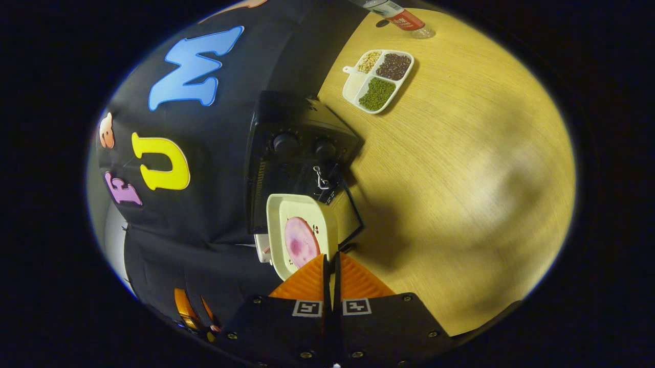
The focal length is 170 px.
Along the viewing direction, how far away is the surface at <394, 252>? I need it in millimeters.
217 millimeters
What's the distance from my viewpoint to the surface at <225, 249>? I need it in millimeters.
749 millimeters
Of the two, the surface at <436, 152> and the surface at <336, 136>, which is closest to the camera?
The surface at <436, 152>
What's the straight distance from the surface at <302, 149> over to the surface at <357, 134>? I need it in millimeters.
120 millimeters
